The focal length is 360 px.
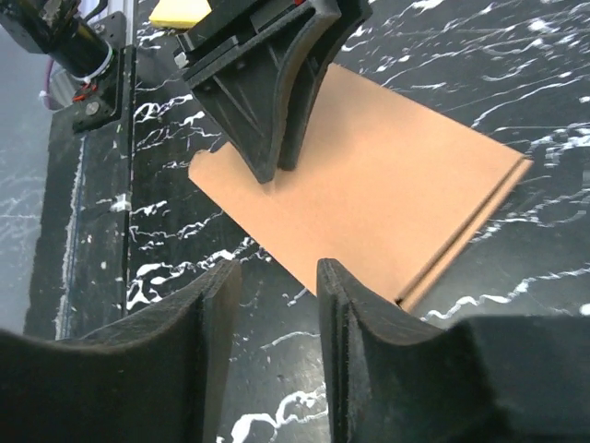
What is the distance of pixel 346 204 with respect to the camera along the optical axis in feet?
0.865

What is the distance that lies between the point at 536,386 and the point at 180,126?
416 millimetres

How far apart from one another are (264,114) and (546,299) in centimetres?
21.6

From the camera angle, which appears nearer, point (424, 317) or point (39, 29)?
point (424, 317)

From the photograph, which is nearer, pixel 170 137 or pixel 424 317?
pixel 424 317

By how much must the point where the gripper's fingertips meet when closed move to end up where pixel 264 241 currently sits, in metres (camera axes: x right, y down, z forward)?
(-0.015, -0.005, 0.122)

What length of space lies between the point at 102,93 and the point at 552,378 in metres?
0.540

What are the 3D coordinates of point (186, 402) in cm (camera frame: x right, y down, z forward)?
(-2.6, 4.2, 8.5)

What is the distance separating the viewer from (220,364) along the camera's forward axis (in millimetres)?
126

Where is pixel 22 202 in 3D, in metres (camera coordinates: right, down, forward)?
(-0.338, -0.028, 0.443)

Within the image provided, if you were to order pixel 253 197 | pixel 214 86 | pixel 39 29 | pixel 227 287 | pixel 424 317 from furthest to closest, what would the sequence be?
pixel 39 29 > pixel 253 197 > pixel 424 317 > pixel 214 86 > pixel 227 287

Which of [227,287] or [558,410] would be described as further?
[227,287]

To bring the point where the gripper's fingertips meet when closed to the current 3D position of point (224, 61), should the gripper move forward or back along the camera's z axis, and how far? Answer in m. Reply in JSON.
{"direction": "forward", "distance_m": 0.052}

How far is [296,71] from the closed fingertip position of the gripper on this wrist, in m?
0.115

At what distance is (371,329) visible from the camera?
7.4 cm

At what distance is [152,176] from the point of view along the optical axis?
0.385 m

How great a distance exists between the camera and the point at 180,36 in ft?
0.672

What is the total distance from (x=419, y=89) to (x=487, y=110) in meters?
0.059

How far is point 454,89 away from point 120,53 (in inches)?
16.73

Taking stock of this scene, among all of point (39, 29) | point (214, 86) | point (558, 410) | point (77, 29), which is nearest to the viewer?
point (558, 410)

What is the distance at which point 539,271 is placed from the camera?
9.40 inches

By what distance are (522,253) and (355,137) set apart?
14.4 cm

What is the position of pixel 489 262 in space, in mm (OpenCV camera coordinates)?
(135, 26, 251)

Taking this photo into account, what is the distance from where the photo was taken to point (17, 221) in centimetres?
43.3

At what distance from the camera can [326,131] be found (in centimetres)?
29.1

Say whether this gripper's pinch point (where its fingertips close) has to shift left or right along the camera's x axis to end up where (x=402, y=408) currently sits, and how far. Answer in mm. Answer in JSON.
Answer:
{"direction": "right", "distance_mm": 25}

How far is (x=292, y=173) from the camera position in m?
0.286
